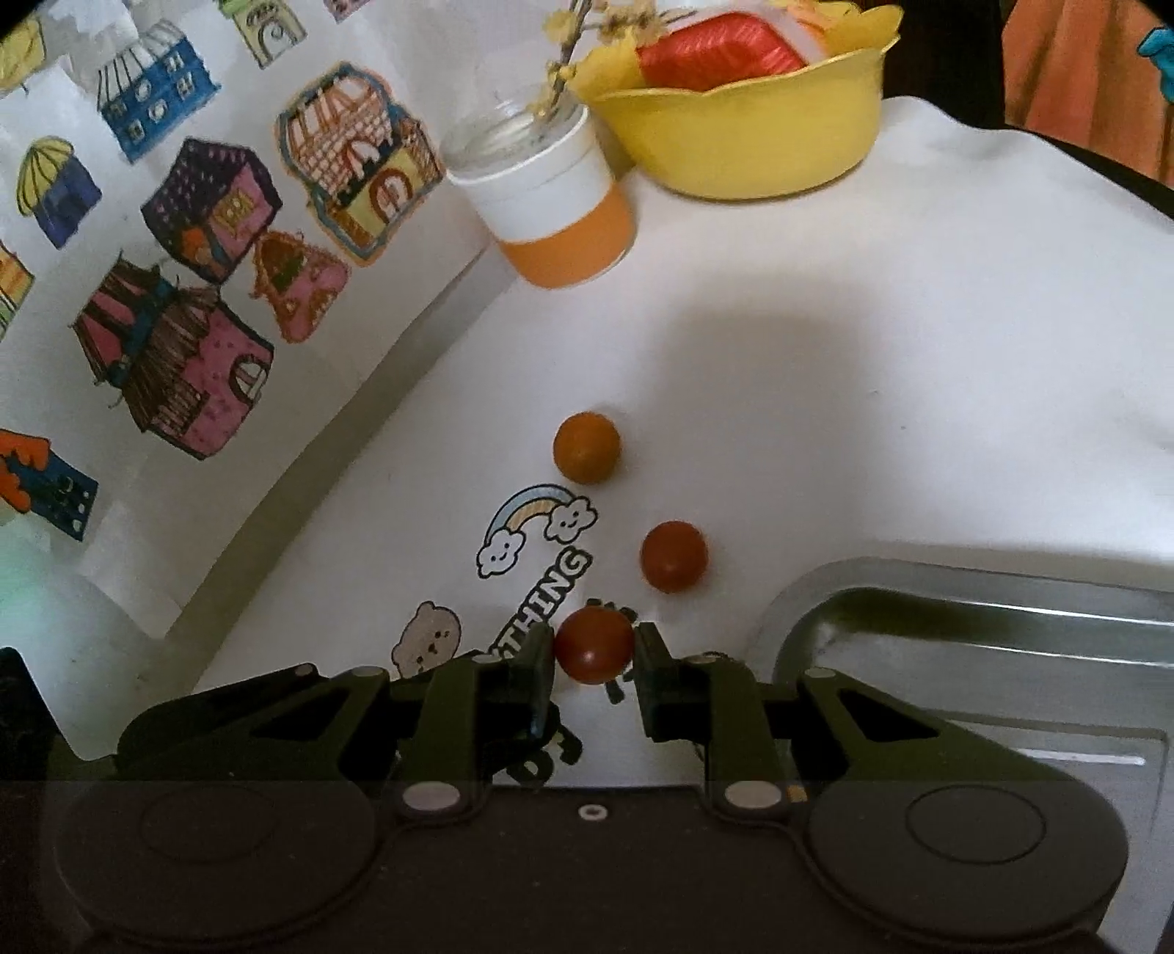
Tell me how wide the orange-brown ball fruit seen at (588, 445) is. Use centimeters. around 2.8 cm
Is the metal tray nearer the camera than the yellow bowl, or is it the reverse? the metal tray
